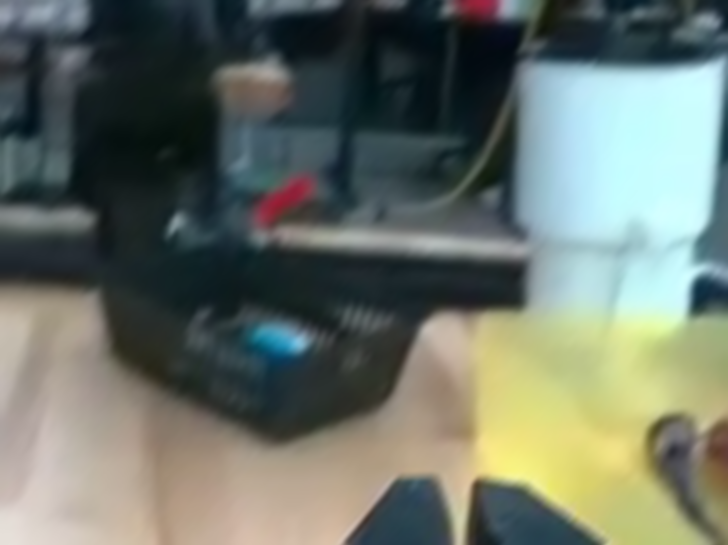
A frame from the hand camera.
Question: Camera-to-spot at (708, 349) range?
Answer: 60.2 cm from the camera.

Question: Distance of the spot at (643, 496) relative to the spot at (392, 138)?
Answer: About 393.4 cm, straight-line.

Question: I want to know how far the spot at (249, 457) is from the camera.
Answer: Roughly 54.0 cm.

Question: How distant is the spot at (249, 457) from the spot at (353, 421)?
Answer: 7.2 cm or so.

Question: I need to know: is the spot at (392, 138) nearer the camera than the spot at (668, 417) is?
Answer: No

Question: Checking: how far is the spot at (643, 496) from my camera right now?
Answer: It's 40.7 cm away.

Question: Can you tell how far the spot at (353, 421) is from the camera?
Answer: Somewhere near 59.3 cm.

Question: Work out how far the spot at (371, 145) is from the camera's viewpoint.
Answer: Depth: 430.9 cm.

